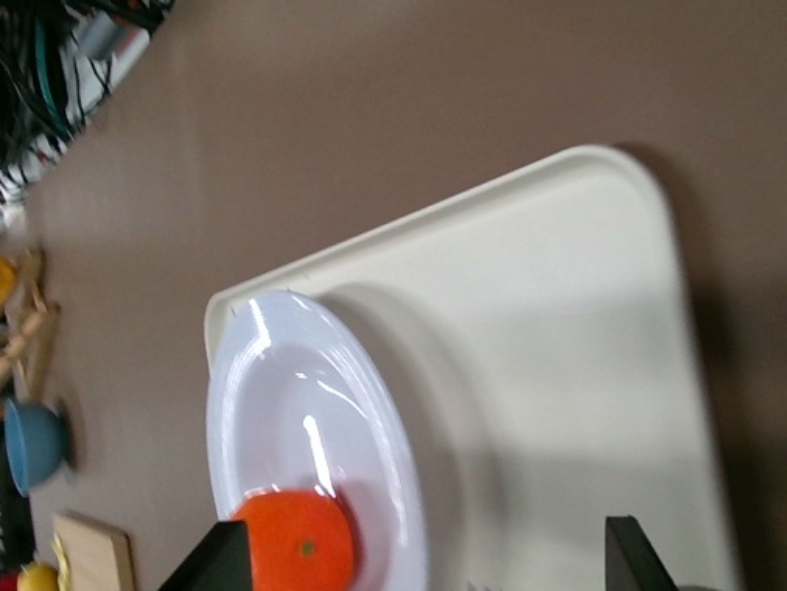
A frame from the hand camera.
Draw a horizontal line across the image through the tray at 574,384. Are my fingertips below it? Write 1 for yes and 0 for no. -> 1.
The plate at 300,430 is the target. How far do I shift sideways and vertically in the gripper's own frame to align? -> Left by 9.1 centimetres; down by 3.9 centimetres.
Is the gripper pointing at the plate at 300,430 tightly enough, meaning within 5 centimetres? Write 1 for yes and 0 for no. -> 0
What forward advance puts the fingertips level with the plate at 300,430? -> 20.4 centimetres.
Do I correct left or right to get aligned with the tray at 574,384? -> Right.
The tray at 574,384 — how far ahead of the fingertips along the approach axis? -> 8.5 centimetres.
